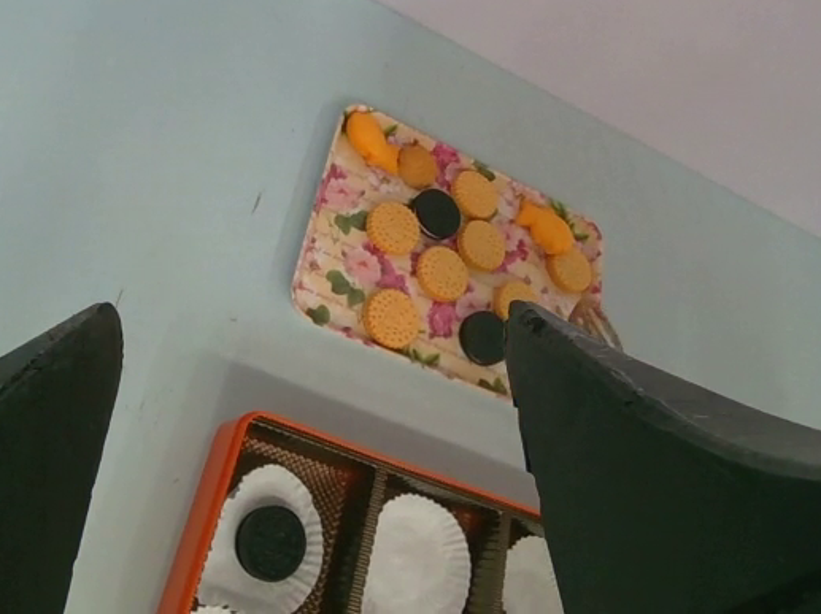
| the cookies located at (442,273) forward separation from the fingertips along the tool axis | 26 centimeters |
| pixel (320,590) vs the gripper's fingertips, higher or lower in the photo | Lower |
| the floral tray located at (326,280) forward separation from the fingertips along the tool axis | 24 centimeters |
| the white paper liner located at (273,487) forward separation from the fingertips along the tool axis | 8 centimeters |
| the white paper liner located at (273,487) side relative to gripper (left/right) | Left |
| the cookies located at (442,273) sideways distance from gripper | 11 centimeters right |
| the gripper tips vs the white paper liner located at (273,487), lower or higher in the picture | Higher |
